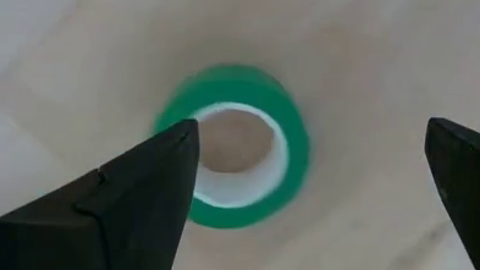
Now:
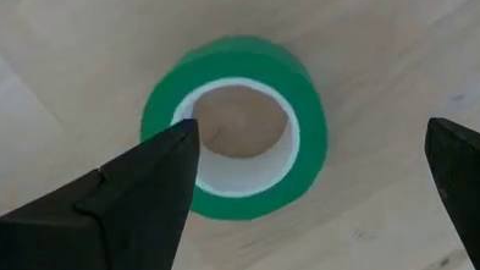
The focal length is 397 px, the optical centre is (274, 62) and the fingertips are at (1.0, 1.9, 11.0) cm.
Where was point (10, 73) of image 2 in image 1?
[20, 131]
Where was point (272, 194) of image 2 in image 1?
[268, 201]
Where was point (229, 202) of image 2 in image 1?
[229, 212]
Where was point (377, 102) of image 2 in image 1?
[350, 107]
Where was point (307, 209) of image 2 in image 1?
[304, 211]
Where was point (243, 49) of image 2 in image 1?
[225, 78]
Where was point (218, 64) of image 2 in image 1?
[204, 93]
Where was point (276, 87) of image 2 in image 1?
[259, 106]
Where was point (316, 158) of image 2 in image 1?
[301, 164]
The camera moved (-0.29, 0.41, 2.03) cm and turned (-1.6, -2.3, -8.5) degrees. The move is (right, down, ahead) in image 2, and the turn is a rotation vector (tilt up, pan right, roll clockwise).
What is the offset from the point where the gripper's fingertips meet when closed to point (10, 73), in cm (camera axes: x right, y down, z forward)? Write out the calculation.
Same point in image 1: (20, 131)
Lens distortion: small
Without the rotation = (20, 131) rotated by (1.6, 2.3, 8.5) degrees = (36, 82)
Parallax in x = 36 − 10 = 26 px
Pixels from centre = 36 − 274 = -238 px
Depth = (focal length × move right − pixels from centre × move ahead) ÷ parallax = (397 × (-0.29) − (-238) × 2.03) ÷ 26 = (-115.13 − (-483.14)) ÷ 26 = 368.01 ÷ 26 = 14.2 cm
Right of the camera ≈ -9.6 cm
Down from the camera ≈ 0.4 cm
Offset = (right, down, depth) − fingertips = (-9.6, 0.4, 14.2) − (1.0, 1.9, 11.0) = (-10.6, -1.5, 3.2) cm
Between the fingers? no
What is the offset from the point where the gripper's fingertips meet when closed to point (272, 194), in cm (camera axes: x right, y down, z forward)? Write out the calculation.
Same point in image 1: (268, 201)
Lens distortion: small
Without the rotation = (268, 201) rotated by (1.6, 2.3, 8.5) degrees = (264, 187)
Parallax in x = 264 − 272 = -8 px, too small to triangulate
Depth ≈ 13.7 cm
Right of the camera = (x − centre x) × depth ÷ focal length = (272 − 274) × 13.7 ÷ 397 = -0.1 cm
Down from the camera = (y − centre y) × depth ÷ focal length = (194 − 62) × 13.7 ÷ 397 = 4.6 cm
Offset = (right, down, depth) − fingertips = (-0.1, 4.6, 13.7) − (1.0, 1.9, 11.0) = (-1.1, 2.7, 2.7) cm
Between the fingers? no
